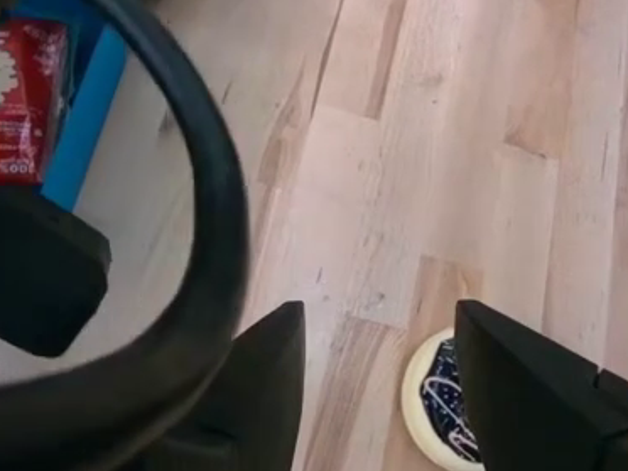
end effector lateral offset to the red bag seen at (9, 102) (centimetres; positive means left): 18.3
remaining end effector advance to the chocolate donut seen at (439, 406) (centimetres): 14.6
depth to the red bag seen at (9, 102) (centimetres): 28.7
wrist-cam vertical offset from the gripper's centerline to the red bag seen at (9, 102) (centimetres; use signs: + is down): -1.8
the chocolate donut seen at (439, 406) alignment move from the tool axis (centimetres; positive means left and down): [-4.6, 13.6]
